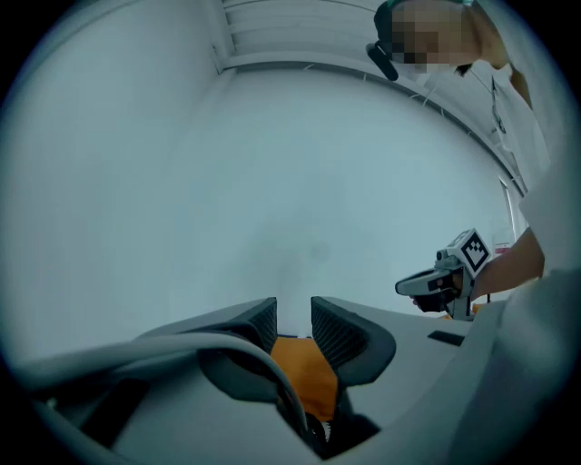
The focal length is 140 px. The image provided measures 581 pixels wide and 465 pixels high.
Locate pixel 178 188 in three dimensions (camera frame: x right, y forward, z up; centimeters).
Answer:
(-65.1, 63.5, 25.0)

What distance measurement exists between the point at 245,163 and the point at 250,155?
0.054 m

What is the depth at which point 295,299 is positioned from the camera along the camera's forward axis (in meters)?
0.593

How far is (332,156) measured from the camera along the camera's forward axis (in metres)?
0.720

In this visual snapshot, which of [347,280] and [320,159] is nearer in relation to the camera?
[347,280]

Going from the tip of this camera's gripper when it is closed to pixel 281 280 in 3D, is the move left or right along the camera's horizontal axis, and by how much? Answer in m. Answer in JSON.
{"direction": "left", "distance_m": 0.053}

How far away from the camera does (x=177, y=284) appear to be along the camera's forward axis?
1.864ft

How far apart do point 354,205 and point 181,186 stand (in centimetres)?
97.1

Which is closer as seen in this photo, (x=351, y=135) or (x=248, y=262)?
(x=248, y=262)

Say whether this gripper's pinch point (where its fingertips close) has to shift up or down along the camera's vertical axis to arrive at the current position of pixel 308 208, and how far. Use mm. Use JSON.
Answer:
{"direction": "up", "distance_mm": 169}

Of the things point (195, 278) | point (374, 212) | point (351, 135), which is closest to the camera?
point (195, 278)

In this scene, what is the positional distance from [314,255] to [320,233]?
107mm

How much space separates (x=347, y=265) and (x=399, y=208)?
0.485 meters

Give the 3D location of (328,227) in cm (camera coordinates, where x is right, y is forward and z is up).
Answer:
(17.6, 65.0, 2.2)

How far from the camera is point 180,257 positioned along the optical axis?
0.588 m

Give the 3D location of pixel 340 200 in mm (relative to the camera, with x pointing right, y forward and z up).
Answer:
(254, 676, 164)

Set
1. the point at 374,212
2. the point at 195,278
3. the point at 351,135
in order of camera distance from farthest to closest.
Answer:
the point at 351,135
the point at 374,212
the point at 195,278

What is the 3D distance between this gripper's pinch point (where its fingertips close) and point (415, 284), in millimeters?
242

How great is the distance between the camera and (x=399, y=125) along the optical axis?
32.74 inches

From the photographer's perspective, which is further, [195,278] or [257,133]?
[257,133]

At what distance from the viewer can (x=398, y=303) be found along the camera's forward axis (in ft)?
1.871

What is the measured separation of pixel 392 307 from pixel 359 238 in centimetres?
41.8

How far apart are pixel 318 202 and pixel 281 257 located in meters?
0.321

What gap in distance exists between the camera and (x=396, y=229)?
0.659 meters

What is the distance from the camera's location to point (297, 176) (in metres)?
0.688

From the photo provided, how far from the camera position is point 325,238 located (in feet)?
2.104

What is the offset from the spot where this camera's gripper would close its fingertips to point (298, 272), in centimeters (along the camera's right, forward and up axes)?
(2.2, 50.3, -13.5)
